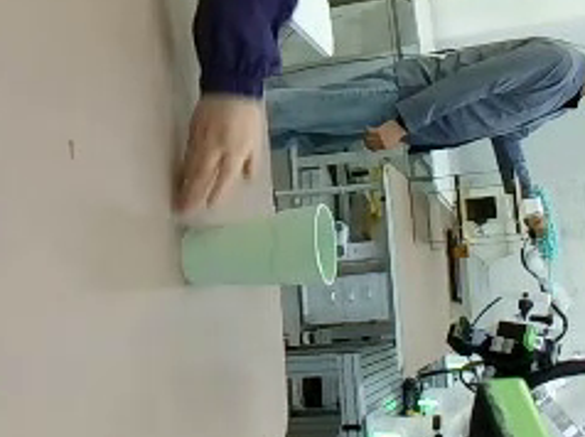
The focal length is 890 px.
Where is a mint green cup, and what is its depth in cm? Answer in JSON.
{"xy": [283, 249], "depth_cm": 91.7}
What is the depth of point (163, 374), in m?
0.850
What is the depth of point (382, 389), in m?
2.949
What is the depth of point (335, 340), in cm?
327.0
